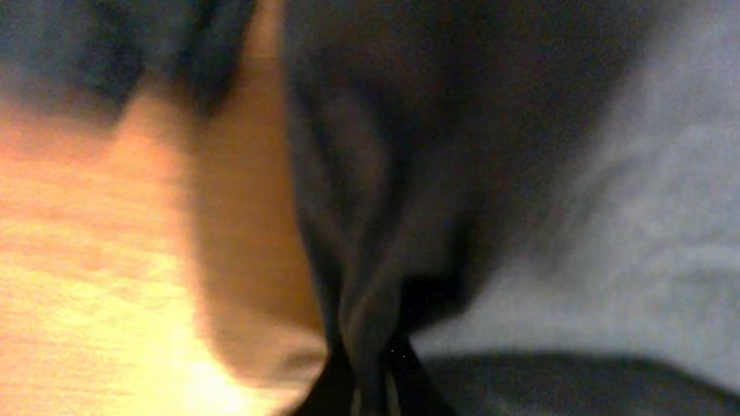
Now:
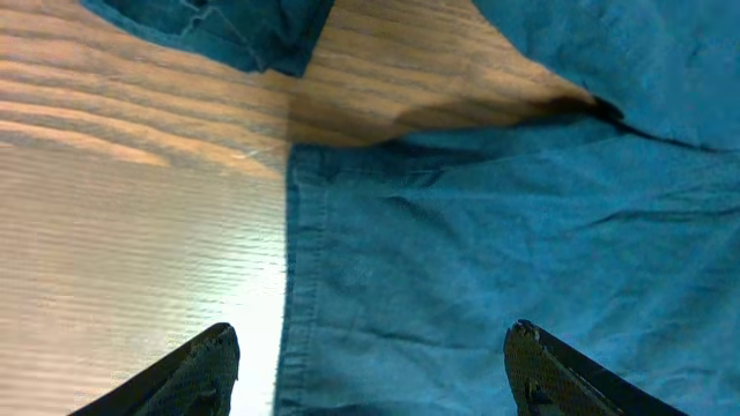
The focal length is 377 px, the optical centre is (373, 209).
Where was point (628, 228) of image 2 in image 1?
out of view
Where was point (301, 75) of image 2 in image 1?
[220, 96]
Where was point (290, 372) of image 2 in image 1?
out of view
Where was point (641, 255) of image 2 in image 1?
out of view
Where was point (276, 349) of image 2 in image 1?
out of view
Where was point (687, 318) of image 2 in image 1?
out of view
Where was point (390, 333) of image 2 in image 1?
out of view
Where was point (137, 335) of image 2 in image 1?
out of view
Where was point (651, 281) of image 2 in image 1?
out of view
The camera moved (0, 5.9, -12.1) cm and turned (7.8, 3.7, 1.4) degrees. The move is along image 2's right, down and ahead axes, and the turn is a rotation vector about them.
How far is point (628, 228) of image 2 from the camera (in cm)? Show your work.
Same point in image 1: out of view, so can't triangulate
Estimated depth ≈ 23.9 cm
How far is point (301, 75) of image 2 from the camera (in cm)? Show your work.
Same point in image 1: (220, 96)
Lens distortion: small
Without the rotation = (220, 96) rotated by (-7.8, -3.7, -1.4) degrees = (194, 152)
Disparity in x = 194 - 301 = -107 px
Pixels from centre = 194 - 373 = -179 px
Depth = (focal length × move right - pixels from centre × move ahead) / disparity = (377 × 0 - (-179) × (-12.1)) / (-107) = (0 - 2165.9) / (-107) = -2165.9 / (-107) = 20.2 cm
